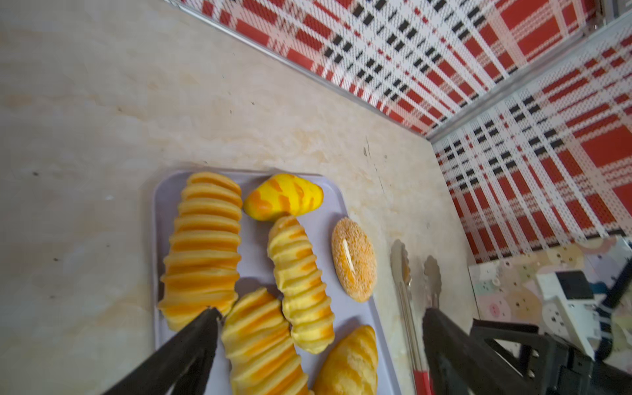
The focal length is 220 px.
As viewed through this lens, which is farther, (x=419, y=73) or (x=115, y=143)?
(x=419, y=73)

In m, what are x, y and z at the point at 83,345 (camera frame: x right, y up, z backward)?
(-0.185, -0.110, -0.173)

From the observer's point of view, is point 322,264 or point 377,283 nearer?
point 322,264

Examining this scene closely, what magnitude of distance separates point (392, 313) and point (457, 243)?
0.349 meters

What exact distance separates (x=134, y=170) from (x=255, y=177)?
0.435 feet

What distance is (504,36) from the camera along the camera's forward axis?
0.537 m

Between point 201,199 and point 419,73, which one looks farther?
point 419,73

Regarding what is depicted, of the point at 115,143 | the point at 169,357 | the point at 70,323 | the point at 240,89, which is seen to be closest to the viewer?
the point at 169,357

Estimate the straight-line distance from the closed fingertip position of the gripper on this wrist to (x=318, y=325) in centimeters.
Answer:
15.5

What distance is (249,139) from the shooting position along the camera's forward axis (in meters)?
0.340

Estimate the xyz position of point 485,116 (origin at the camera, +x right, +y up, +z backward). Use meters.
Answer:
(0.531, 0.238, -0.714)

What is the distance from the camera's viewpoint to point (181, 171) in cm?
25.6

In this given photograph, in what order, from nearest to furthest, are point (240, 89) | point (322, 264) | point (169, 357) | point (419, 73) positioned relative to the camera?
point (169, 357), point (322, 264), point (240, 89), point (419, 73)

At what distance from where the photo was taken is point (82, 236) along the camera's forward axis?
19.5 cm

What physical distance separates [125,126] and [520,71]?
0.903 meters

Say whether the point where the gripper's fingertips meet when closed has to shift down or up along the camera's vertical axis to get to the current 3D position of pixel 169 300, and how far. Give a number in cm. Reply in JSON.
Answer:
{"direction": "down", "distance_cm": 3.4}

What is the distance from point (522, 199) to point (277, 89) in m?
0.701

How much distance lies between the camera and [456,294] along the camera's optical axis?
50.8 cm

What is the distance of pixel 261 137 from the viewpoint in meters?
0.355

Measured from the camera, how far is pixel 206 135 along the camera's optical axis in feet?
0.987

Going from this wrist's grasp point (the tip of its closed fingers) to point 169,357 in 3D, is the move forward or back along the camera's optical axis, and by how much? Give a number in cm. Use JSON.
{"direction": "back", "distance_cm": 2.6}

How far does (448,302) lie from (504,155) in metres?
0.462

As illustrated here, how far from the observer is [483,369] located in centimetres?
6.3

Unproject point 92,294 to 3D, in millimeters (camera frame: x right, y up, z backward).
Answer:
(-191, -78, -186)

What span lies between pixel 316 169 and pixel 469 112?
63.3cm

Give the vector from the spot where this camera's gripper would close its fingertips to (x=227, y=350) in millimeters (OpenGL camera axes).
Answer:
(-86, -84, -112)

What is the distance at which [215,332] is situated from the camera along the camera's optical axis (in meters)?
0.098
